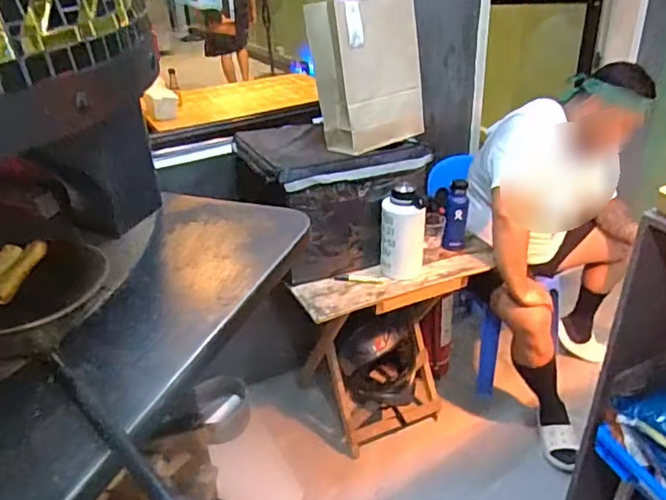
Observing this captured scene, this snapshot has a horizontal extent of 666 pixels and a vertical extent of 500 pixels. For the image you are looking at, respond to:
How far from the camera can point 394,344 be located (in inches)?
77.29

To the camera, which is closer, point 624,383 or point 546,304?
point 624,383

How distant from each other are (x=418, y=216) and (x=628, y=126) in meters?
0.749

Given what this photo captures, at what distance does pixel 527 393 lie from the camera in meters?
2.040

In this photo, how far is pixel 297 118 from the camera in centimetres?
196.4

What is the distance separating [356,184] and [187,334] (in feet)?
3.125

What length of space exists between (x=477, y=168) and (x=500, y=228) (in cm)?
31.8

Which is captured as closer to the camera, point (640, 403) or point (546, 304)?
point (640, 403)

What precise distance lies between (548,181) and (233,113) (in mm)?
1326

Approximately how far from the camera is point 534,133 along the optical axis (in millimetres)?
1831

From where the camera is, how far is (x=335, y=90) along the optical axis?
1648 mm

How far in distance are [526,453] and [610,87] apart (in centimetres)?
121.7

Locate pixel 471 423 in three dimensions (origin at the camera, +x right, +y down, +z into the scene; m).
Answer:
(0.504, 0.634, 2.101)

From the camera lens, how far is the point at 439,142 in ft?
7.469

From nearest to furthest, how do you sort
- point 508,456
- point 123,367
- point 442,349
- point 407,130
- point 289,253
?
point 123,367, point 289,253, point 407,130, point 508,456, point 442,349

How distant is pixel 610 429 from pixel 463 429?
75.5cm

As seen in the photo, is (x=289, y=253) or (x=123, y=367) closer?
(x=123, y=367)

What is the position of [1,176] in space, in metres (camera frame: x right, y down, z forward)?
(-0.584, -0.129, 1.018)

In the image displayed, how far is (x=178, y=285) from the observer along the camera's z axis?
0.869 meters

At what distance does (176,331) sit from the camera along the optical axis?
76.4 centimetres

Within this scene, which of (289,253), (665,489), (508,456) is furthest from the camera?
(508,456)

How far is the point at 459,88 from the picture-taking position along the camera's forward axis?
7.169 ft

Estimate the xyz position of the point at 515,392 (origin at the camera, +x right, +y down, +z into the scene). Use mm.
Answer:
(656, 510, 2070)
